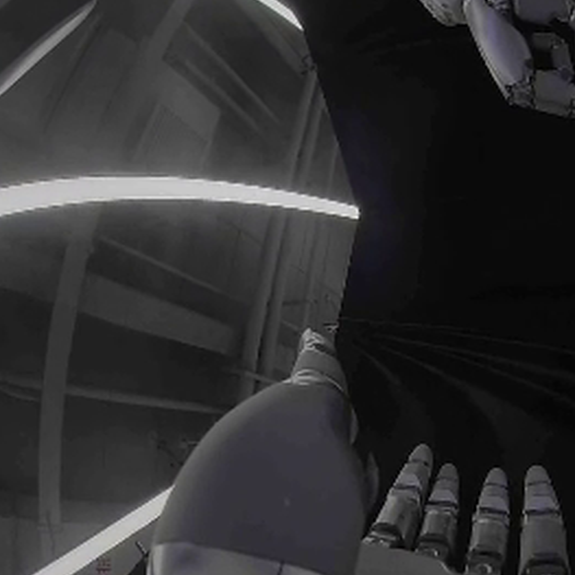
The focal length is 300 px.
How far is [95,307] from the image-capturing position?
5.690 ft

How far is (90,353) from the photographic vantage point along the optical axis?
1852mm

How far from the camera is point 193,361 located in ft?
8.067

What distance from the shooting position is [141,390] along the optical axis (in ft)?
7.025

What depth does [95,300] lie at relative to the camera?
68.70 inches

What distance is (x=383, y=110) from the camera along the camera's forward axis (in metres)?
1.249

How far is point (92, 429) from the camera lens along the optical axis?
1.828 metres
